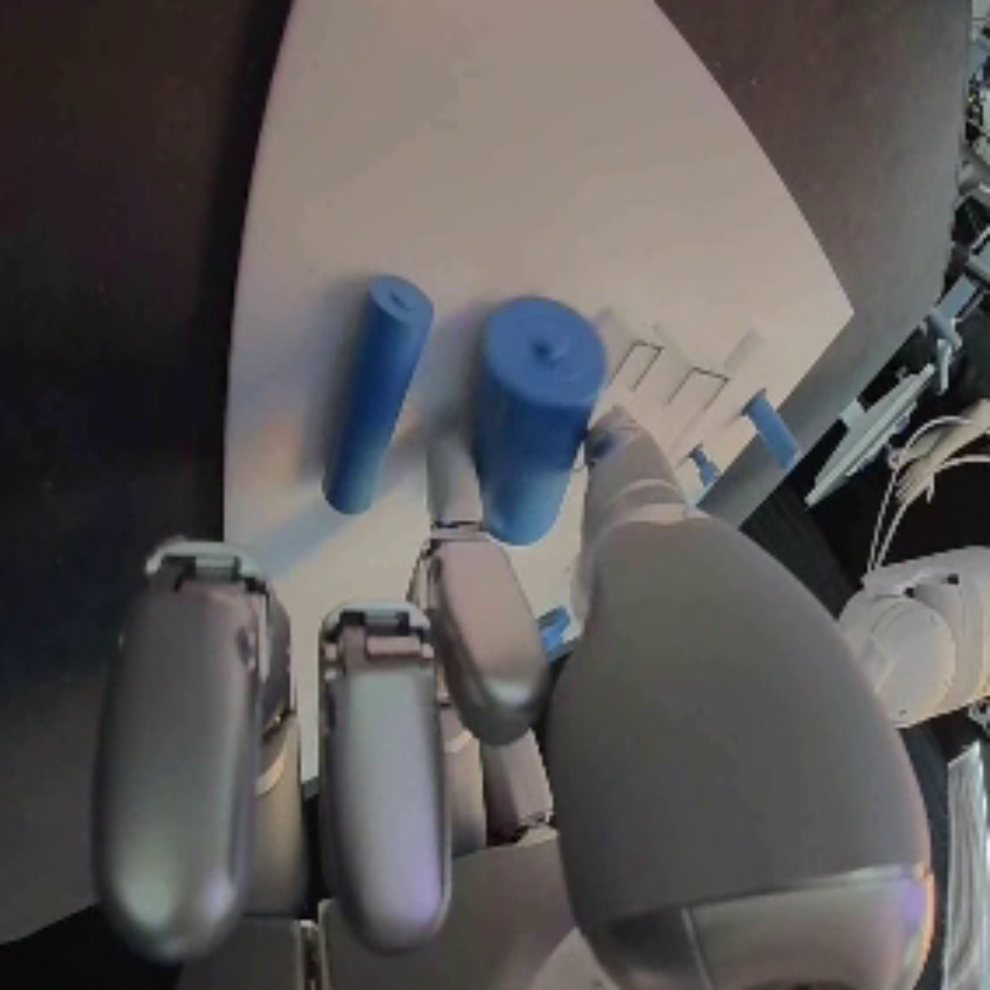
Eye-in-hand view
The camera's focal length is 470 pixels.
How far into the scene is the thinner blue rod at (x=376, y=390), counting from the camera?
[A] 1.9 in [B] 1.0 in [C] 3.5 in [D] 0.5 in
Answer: C
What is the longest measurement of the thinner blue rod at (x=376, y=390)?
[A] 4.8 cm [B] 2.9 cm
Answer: A
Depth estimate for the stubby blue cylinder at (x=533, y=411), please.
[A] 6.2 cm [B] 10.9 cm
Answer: B
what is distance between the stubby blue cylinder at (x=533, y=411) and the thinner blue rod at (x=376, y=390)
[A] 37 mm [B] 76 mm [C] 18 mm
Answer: A
